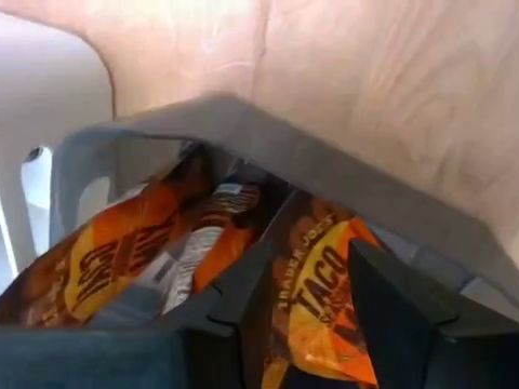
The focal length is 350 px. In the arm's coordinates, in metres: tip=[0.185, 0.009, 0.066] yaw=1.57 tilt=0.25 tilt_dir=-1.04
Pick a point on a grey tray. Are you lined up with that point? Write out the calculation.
Grey tray: pixel (283, 152)
Spot straight below the gripper: (329, 165)
Gap right in the picture: about -0.016 m
Gap up in the picture: about 0.019 m
Picture right, in the arm's axes = (cos(yaw), sin(yaw)) = (cos(1.57), sin(1.57)) = (0.001, 1.000)
Picture up, in the arm's axes = (-sin(yaw), cos(yaw)) = (-1.000, 0.001)
Move = gap right * picture right + gap up * picture up = -0.016 * (0.001, 1.000) + 0.019 * (-1.000, 0.001) = (-0.019, -0.016) m
Target = tip + move = (0.185, 0.009) + (-0.019, -0.016) = (0.166, -0.007) m
Distance to move = sqrt((-0.019)^2 + (-0.016)^2) = 0.025 m
Lined up (within 0.02 m)? 0.025 >= 0.02, so no
